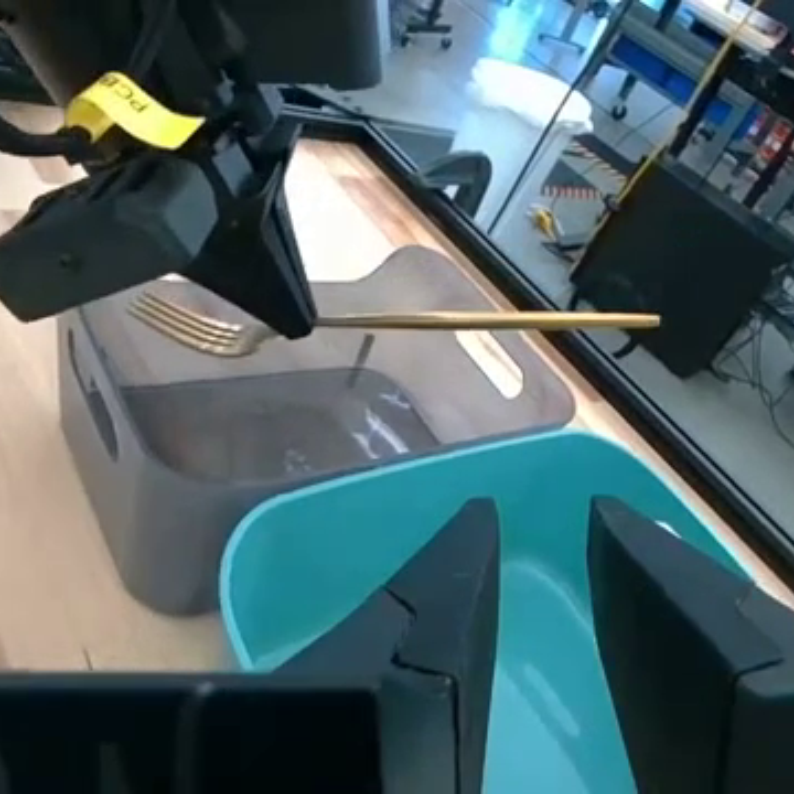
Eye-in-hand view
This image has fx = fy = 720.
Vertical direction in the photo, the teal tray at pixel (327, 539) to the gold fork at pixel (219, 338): up.
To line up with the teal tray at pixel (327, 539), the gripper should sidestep left.
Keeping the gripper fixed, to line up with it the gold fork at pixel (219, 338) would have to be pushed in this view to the right.
